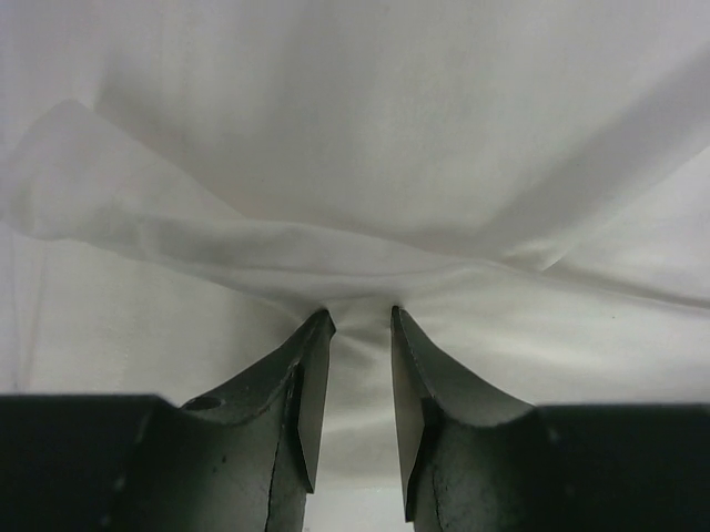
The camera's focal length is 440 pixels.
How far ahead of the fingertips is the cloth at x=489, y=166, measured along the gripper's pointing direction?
3.0cm.
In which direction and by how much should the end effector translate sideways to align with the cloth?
4.2cm to the right.
